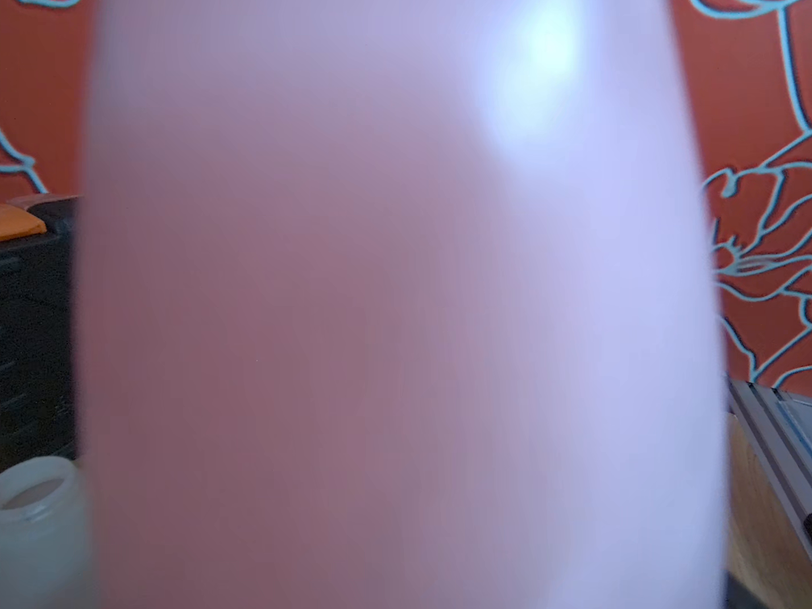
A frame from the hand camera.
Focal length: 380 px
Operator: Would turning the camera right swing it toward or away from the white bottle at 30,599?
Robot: Away from
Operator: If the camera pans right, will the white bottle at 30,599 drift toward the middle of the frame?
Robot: No
